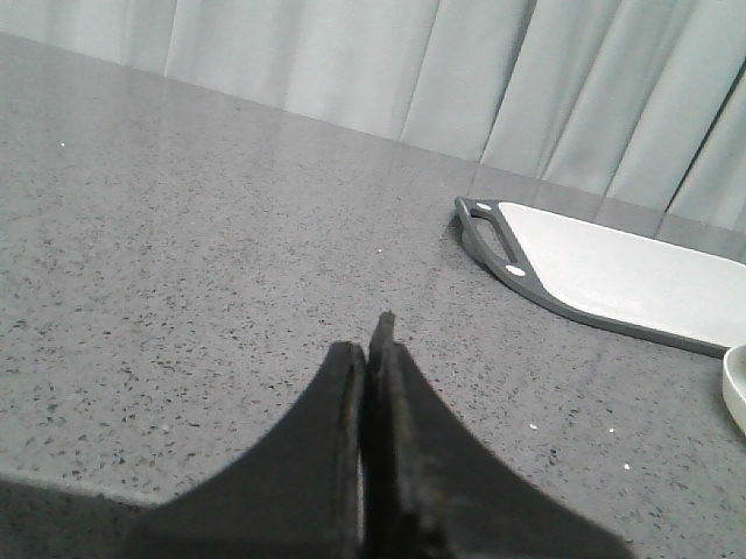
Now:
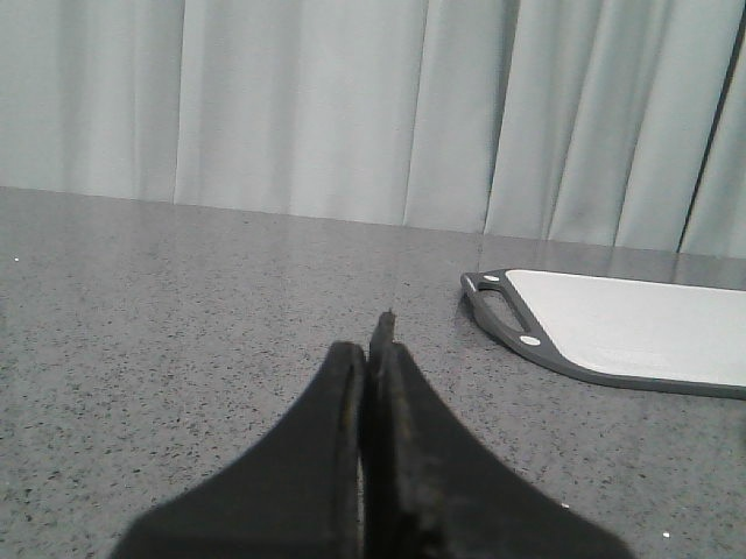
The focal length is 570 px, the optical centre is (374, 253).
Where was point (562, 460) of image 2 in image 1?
[534, 385]
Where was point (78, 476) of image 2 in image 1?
[45, 328]
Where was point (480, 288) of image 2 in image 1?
[472, 214]
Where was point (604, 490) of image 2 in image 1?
[571, 419]
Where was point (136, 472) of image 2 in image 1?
[108, 333]
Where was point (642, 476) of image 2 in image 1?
[609, 411]
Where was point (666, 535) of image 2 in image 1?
[626, 467]
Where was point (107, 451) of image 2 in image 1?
[78, 308]
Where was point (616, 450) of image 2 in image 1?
[586, 383]
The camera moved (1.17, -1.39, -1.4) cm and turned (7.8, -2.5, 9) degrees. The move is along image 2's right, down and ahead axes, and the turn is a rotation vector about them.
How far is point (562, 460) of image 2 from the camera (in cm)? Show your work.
In image 1: (534, 385)
Lens distortion: small
Corrected for the turn = (534, 385) rotated by (-7.8, 2.5, -9) degrees = (594, 442)
Disparity in x = 594 - 562 = 32 px
Pixels from centre = 594 - 374 = 220 px
Depth = (focal length · move right - pixels from centre · move ahead) / disparity = (570 · 1.17 - 220 · (-1.4)) / 32 = (666.9 - (-308)) / 32 = 974.9 / 32 = 30.5 cm
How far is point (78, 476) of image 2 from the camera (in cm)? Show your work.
In image 1: (45, 328)
Lens distortion: small
Corrected for the turn = (45, 328) rotated by (-7.8, 2.5, -9) degrees = (89, 456)
Disparity in y = 456 - 476 = -20 px
Pixels from centre = 456 - 253 = 203 px
Depth = (focal length · move down - pixels from centre · move ahead) / disparity = (570 · (-1.39) - 203 · (-1.4)) / (-20) = (-792.3 - (-284.2)) / (-20) = -508.1 / (-20) = 25.4 cm
